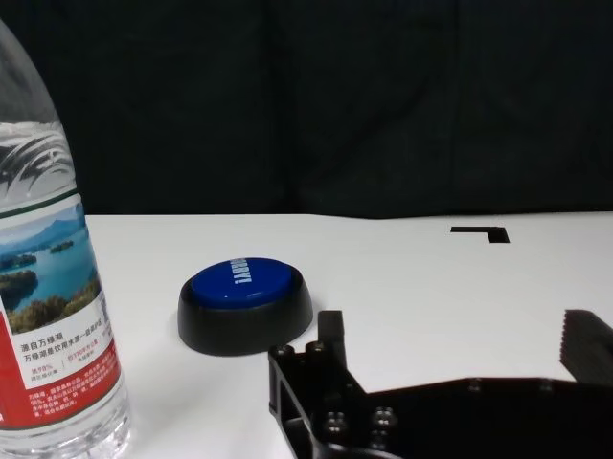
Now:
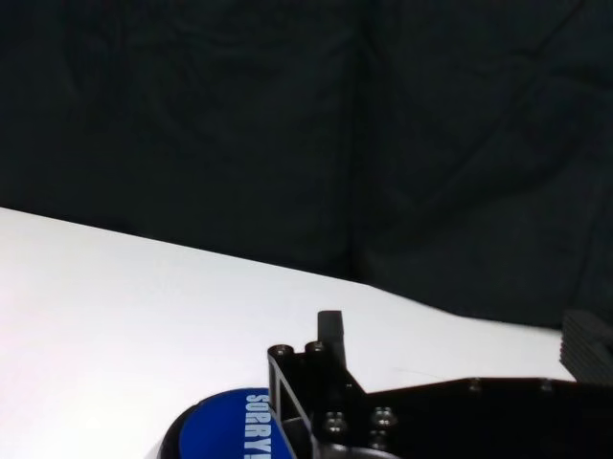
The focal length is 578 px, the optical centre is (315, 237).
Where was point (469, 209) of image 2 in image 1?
[369, 138]
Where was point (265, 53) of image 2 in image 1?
[198, 46]
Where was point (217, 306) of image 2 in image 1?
[196, 242]
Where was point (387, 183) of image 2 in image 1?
[307, 131]
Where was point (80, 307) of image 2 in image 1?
hidden
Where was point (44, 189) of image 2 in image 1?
hidden
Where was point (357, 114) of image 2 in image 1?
[276, 82]
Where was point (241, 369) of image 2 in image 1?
hidden
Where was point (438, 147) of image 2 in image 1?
[338, 96]
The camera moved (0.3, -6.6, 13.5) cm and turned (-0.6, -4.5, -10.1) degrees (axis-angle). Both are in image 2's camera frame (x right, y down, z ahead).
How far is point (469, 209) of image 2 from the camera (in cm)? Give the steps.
In image 1: (369, 138)
Lens distortion: small
Without the rotation = (369, 138) rotated by (0.6, 4.5, 10.1) degrees = (433, 146)
Disparity in y = 146 - 209 = -63 px
Pixels from centre = 146 - 237 = -91 px
Depth = (focal length × move down - pixels from centre × move ahead) / disparity = (578 × (-6.6) - (-91) × 13.5) / (-63) = (-3814.8 - (-1228.5)) / (-63) = -2586.3 / (-63) = 41.1 cm
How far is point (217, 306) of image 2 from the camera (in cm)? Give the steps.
In image 1: (196, 242)
Lens distortion: small
Without the rotation = (196, 242) rotated by (0.6, 4.5, 10.1) degrees = (244, 219)
Disparity in y = 219 - 306 = -87 px
Pixels from centre = 219 - 237 = -18 px
Depth = (focal length × move down - pixels from centre × move ahead) / disparity = (578 × (-6.6) - (-18) × 13.5) / (-87) = (-3814.8 - (-243)) / (-87) = -3571.8 / (-87) = 41.1 cm
